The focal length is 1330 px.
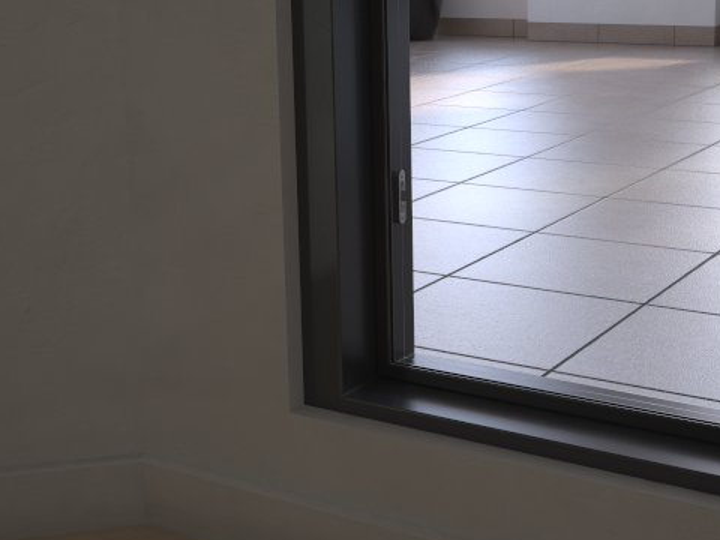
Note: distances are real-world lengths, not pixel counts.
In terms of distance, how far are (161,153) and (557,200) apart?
5.68 ft

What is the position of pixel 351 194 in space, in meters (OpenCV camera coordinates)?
(-0.01, -0.09, 1.60)

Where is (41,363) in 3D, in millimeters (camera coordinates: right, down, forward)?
(-415, 121, 1736)

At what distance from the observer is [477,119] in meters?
4.47

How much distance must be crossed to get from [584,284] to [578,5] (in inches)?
180

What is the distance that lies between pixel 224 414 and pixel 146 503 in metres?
0.19

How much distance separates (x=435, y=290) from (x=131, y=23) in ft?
3.37

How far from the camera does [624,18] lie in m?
6.69

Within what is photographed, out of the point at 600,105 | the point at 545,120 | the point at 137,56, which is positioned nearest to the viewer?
the point at 137,56

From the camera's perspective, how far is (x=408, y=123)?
167cm

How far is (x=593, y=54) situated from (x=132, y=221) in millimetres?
4874

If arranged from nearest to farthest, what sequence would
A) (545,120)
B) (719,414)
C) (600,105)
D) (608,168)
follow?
(719,414), (608,168), (545,120), (600,105)

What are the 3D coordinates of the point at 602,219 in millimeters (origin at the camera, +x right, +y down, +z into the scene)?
(548, -115, 3023)

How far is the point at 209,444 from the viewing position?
1731mm

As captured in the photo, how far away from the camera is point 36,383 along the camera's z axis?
174 cm

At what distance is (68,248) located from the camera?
5.59ft

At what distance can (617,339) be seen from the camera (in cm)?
220

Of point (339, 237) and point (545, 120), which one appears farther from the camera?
point (545, 120)

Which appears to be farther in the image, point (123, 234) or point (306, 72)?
point (123, 234)

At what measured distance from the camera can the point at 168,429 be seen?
1.76 metres

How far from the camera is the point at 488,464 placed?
151cm

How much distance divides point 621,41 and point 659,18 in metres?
0.23

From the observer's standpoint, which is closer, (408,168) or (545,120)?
(408,168)
